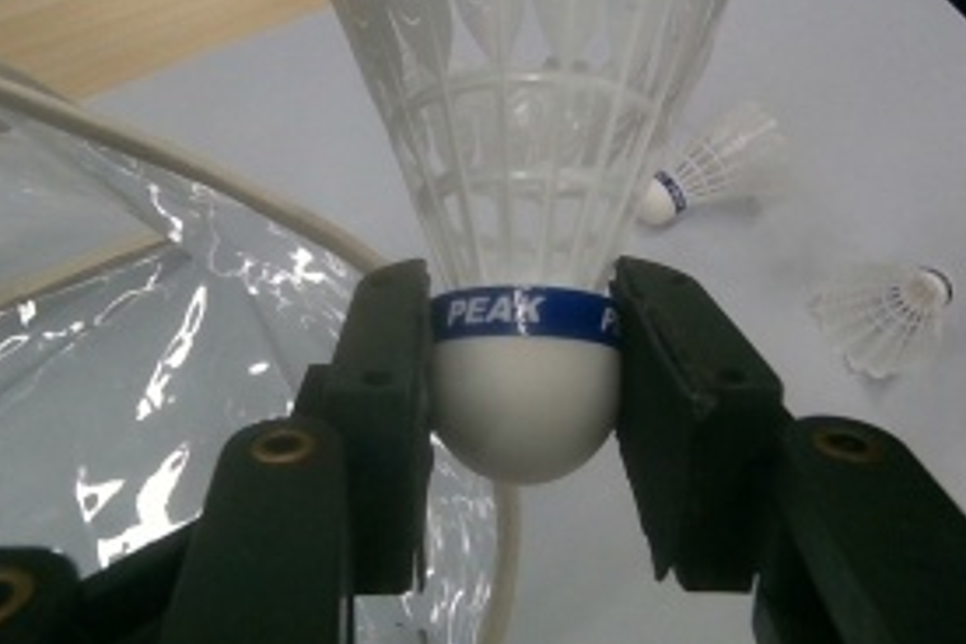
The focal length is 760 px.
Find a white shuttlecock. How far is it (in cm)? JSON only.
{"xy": [876, 306], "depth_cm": 43.1}
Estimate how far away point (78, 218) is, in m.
0.36
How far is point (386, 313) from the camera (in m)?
0.09
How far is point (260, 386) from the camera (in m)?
0.35
